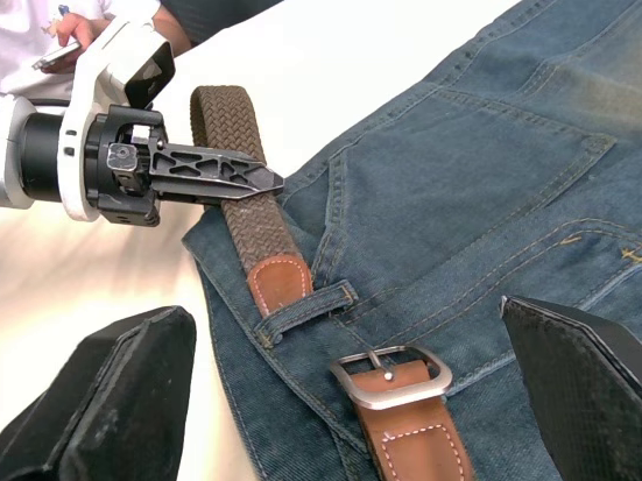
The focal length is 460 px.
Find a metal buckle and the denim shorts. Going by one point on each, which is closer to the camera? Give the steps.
Metal buckle: pixel (399, 396), depth ≈ 17.2 cm
Denim shorts: pixel (528, 171), depth ≈ 28.9 cm
Comparison: 17.2 < 28.9
Closer to the camera: metal buckle
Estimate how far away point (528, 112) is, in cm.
33.3
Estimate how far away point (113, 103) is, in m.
0.247
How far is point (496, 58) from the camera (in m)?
0.391
